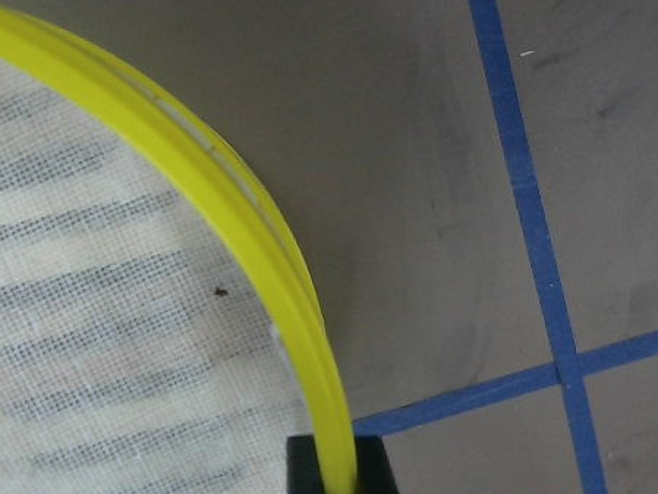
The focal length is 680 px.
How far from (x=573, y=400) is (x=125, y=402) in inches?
7.58

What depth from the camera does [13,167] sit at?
0.137 meters

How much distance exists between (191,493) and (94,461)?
0.024 m

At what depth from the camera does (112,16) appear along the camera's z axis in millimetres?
234

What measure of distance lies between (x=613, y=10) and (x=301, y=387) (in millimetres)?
203

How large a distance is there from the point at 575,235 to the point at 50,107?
0.203 metres

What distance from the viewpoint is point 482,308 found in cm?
26.8

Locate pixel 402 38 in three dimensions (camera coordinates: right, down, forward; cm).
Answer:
(2.7, -7.6, 24.8)

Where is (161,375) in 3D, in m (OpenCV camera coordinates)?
(-0.038, 0.029, 0.153)

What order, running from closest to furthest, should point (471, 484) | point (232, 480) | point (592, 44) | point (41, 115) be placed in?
point (41, 115) < point (232, 480) < point (592, 44) < point (471, 484)

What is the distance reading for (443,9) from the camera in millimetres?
247

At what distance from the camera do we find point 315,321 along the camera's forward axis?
0.127 m

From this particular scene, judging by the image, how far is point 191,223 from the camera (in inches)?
5.62

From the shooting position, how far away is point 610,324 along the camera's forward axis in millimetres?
275

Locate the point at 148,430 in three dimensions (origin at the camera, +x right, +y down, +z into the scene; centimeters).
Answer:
(-4.2, 4.3, 15.7)

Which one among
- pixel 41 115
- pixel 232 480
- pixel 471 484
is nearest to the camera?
pixel 41 115

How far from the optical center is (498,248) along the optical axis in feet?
0.870

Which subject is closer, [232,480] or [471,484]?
[232,480]

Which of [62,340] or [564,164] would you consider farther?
[564,164]

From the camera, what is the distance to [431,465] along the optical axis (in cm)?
27.7

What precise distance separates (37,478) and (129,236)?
64mm

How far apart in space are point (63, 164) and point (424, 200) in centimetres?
15.1
